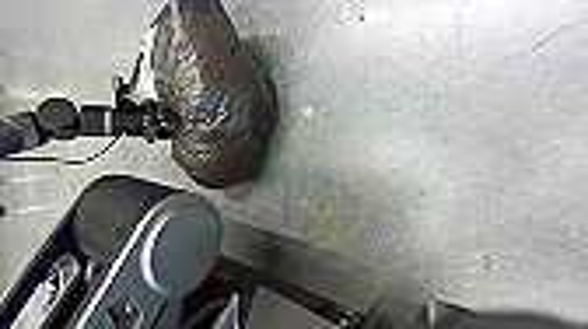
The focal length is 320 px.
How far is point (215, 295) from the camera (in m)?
0.443
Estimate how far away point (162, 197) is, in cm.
37.0
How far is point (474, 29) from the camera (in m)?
0.418
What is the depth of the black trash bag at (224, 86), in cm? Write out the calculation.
Physical size ≈ 16.7 cm
Endpoints: (166, 102), (261, 77)
Size in the image = √((261 − 166)² + (102 − 77)²) = 98 px
Depth = focal length × physical size ÷ size in the image = 320 × 16.7 ÷ 98 = 54.5 cm
